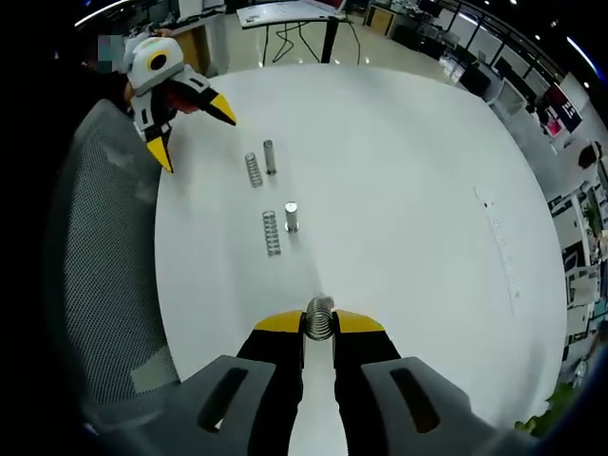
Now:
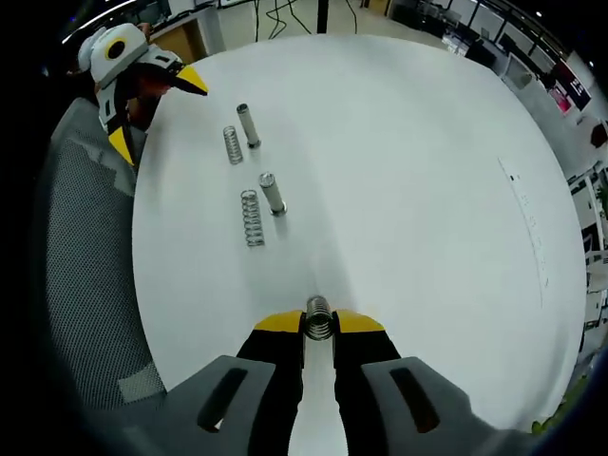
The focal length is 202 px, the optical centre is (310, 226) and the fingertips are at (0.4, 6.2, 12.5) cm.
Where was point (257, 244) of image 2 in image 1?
[275, 254]
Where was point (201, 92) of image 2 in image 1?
[231, 122]
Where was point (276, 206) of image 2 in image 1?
[292, 225]
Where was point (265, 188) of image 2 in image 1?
[289, 213]
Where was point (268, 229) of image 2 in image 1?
[283, 242]
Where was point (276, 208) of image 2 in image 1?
[291, 227]
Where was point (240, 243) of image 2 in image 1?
[260, 253]
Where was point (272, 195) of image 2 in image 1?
[291, 218]
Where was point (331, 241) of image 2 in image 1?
[335, 254]
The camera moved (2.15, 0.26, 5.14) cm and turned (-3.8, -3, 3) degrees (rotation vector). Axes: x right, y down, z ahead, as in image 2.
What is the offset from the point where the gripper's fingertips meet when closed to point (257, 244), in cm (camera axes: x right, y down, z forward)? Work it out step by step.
In image 1: (275, 254)
Lens distortion: small
With the camera's turn undone = (275, 254) rotated by (3.8, 3, -3) degrees = (287, 242)
Parallax in x = 287 - 257 = 30 px
Pixels from centre = 287 - 310 = -23 px
Depth = (focal length · move right - pixels from centre · move ahead) / parallax = (202 · 2.15 - (-23) · 5.14) / 30 = (434.3 - (-118.22)) / 30 = 552.52 / 30 = 18.4 cm
Right of the camera ≈ -5.0 cm
Down from the camera ≈ 1.7 cm
From the fingertips = (right, down, depth) - fingertips = (-5.0, 1.7, 18.4) - (0.4, 6.2, 12.5) = (-5.4, -4.5, 5.9) cm
Between the fingers? no
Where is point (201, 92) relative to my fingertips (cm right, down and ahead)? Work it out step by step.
In image 1: (231, 122)
Lens distortion: too large to triangulate
Estimated depth ≈ 15.8 cm
Right of the camera ≈ -11.7 cm
Down from the camera ≈ -14.4 cm
From the fingertips = (right, down, depth) - fingertips = (-11.7, -14.4, 15.8) - (0.4, 6.2, 12.5) = (-12.1, -20.6, 3.3) cm
Between the fingers? no
